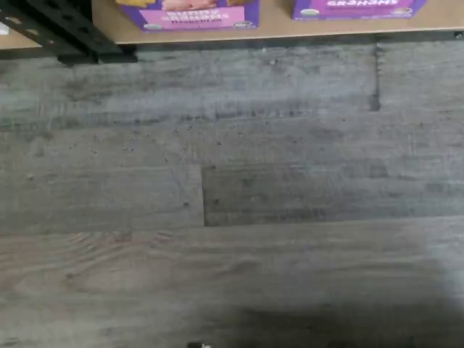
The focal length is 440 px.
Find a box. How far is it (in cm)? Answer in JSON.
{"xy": [154, 14], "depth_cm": 45.0}
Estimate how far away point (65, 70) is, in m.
0.602
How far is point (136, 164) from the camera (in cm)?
59.7
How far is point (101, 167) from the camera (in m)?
0.600
